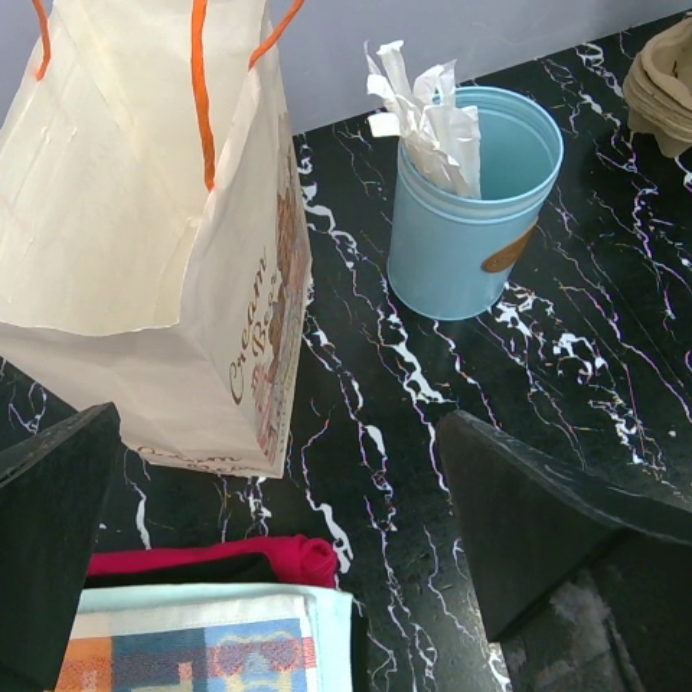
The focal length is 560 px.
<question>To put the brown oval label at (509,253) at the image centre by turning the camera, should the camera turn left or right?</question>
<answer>Right</answer>
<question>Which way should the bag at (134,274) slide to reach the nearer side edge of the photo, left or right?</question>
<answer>Left</answer>
